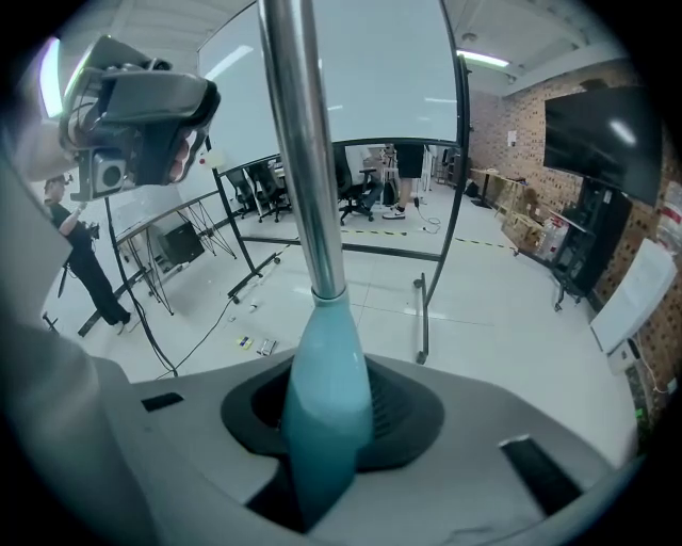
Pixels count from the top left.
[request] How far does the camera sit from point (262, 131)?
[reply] Estimated at 0.537 m.
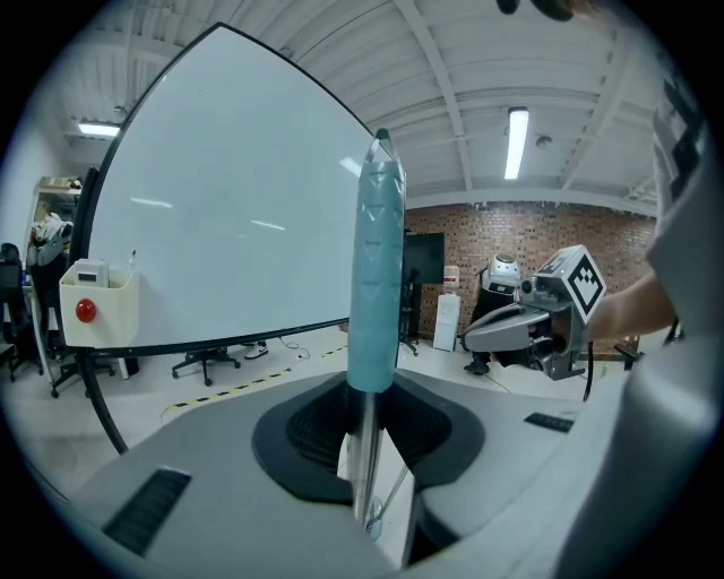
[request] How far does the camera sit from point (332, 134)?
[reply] Estimated at 0.485 m.
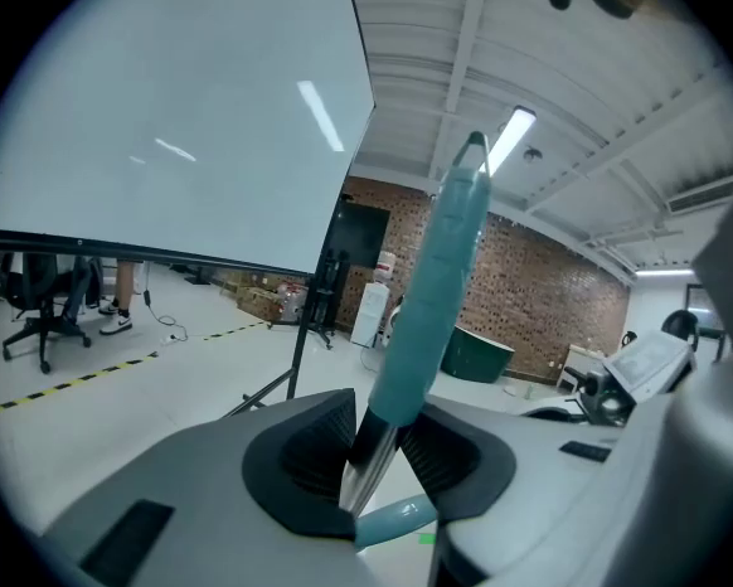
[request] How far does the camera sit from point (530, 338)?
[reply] Estimated at 2.498 m.
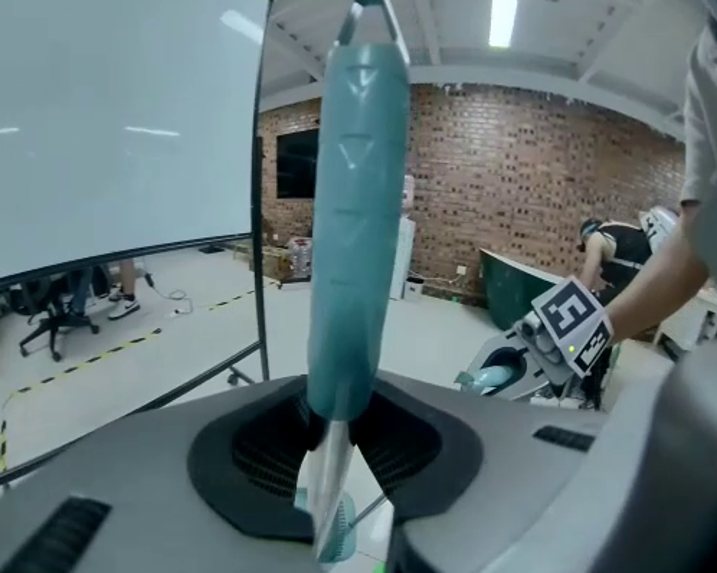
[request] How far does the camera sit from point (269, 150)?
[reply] Estimated at 2.790 m.
